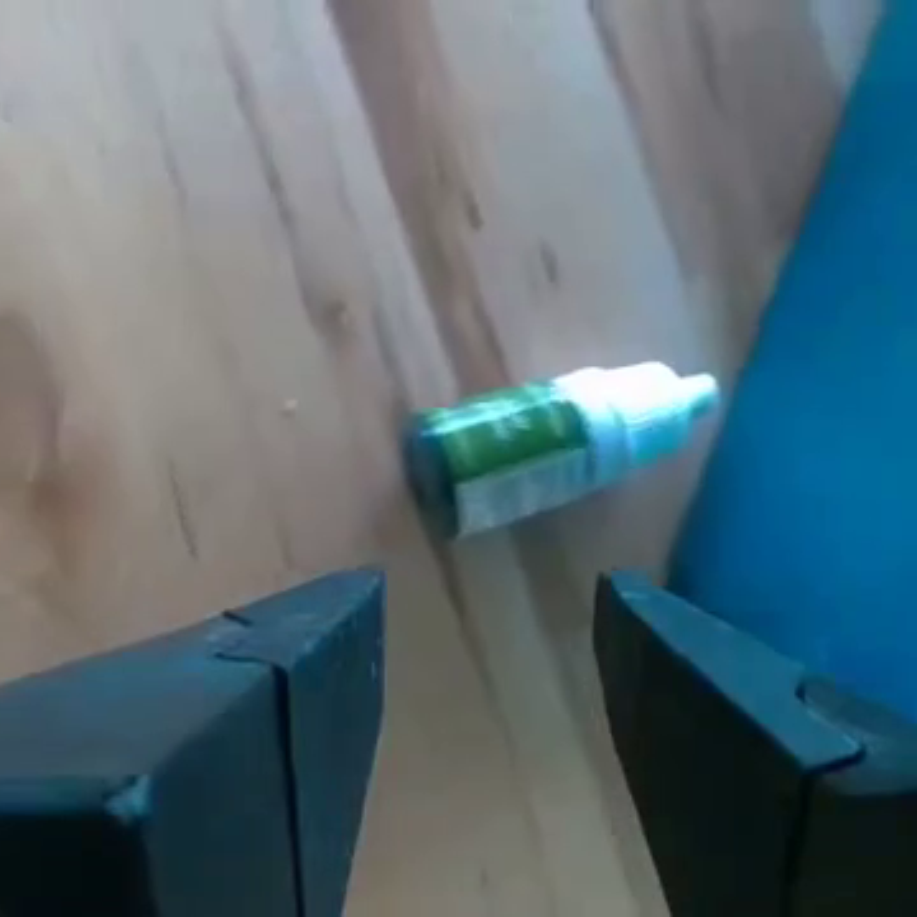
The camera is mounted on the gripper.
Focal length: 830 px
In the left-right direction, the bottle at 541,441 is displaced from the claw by six millimetres right.
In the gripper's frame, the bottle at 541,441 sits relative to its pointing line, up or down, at seventeen millimetres up.
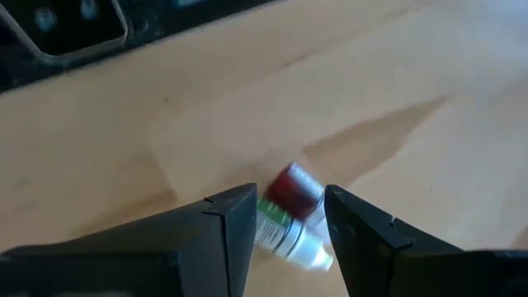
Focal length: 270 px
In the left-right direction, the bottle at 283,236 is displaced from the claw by four millimetres left.
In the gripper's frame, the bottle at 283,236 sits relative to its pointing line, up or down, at twenty-three millimetres down.
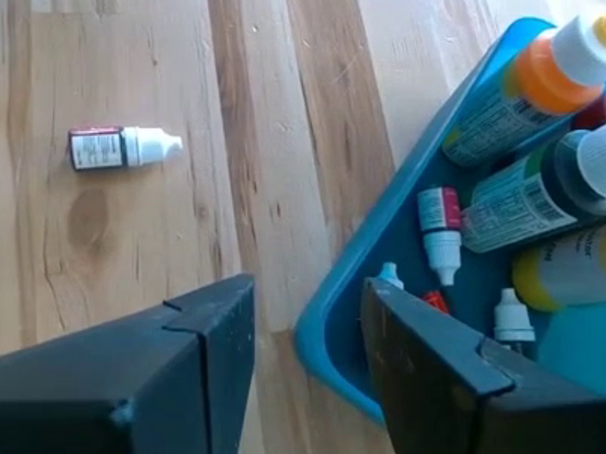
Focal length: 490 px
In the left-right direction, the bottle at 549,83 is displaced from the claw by one hundred one millimetres right.
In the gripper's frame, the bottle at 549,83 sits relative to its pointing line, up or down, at thirty-five millimetres up.
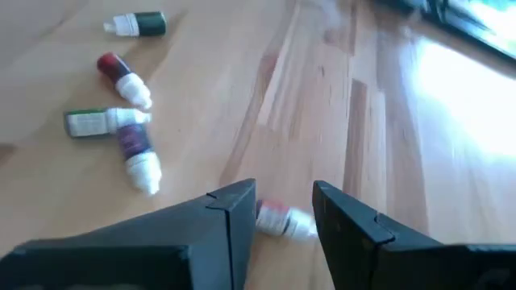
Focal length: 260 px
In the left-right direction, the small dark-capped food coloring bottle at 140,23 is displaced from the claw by one hundred fourteen millimetres left.
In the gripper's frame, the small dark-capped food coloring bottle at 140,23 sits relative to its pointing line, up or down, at seventy-five millimetres up.
